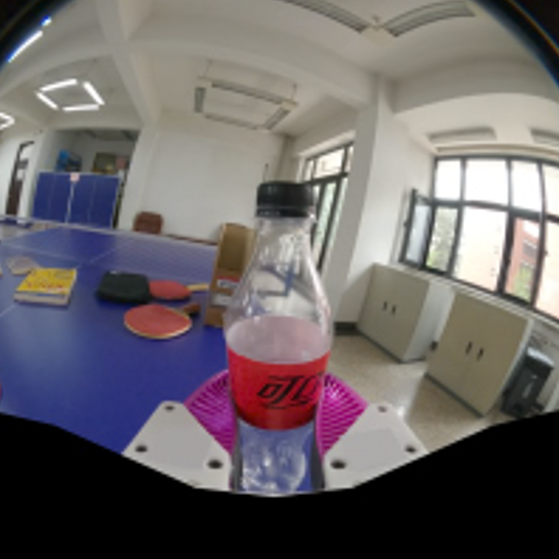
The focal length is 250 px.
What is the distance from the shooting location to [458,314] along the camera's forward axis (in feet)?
6.168

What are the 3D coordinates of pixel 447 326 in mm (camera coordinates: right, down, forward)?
(1670, 472, 2001)

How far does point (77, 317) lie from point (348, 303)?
9.660 ft

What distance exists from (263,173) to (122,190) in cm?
377.6

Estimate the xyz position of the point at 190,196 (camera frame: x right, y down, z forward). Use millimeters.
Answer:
(-2219, -2077, 5654)

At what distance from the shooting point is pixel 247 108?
178.78 inches

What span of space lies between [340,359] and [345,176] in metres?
3.244

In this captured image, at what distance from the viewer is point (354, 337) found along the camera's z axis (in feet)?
9.738

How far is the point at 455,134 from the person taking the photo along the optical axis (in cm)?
227.0

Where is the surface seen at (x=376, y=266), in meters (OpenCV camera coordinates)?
(1.224, -0.155, 2.937)

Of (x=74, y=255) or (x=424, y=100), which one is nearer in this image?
(x=74, y=255)

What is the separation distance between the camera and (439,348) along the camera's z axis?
6.700 ft

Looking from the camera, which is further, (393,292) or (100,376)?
(393,292)

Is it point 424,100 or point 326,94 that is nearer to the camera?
point 424,100

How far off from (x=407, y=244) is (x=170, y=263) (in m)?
3.313

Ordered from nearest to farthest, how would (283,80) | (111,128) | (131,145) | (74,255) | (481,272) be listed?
1. (74,255)
2. (481,272)
3. (283,80)
4. (111,128)
5. (131,145)

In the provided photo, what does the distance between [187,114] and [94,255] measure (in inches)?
235.30

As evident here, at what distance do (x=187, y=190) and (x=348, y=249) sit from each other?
450.3 centimetres

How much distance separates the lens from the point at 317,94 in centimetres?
348.6

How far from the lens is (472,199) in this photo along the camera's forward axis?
2.657 metres

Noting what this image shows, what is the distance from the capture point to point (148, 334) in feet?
1.494

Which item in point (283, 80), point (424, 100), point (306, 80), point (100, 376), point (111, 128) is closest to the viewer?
point (100, 376)

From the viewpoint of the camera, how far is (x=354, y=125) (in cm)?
345.0
